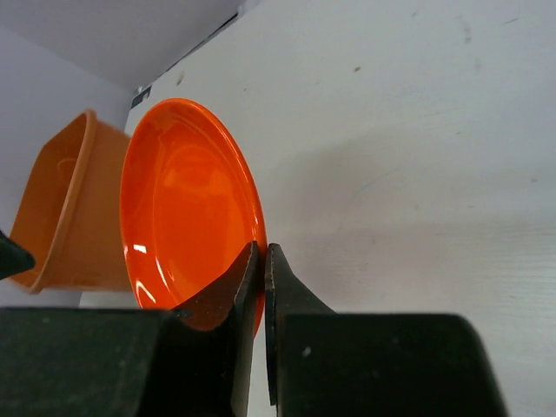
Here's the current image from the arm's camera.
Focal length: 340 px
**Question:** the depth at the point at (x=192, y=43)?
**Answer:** about 30 inches

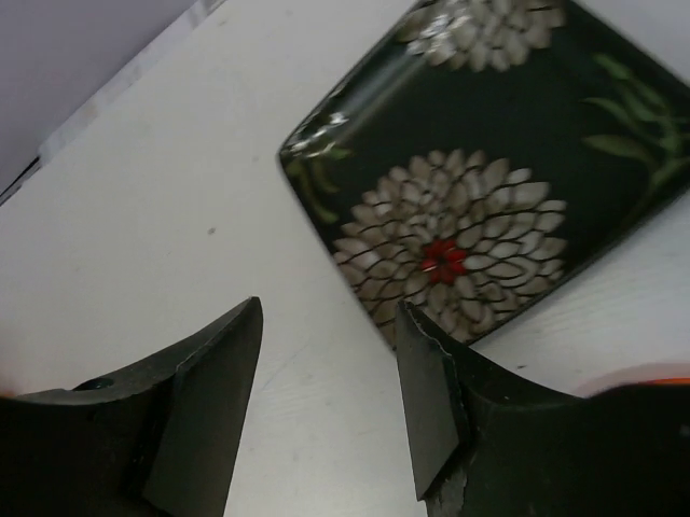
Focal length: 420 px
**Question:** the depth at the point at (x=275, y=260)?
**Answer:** about 13 inches

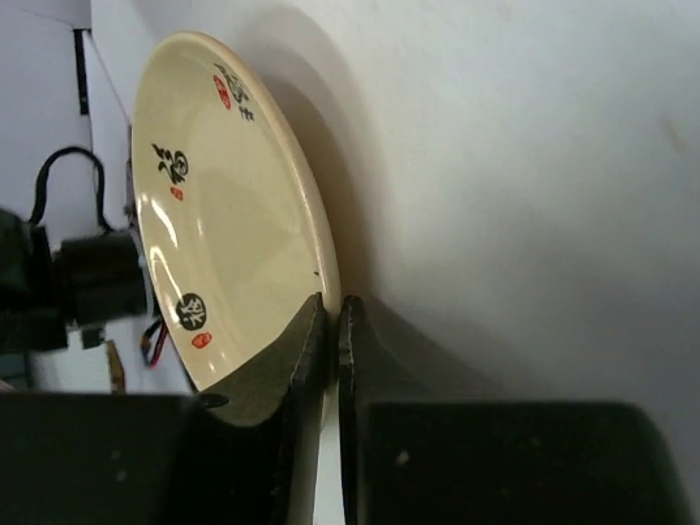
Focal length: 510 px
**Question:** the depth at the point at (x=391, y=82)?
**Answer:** about 5 inches

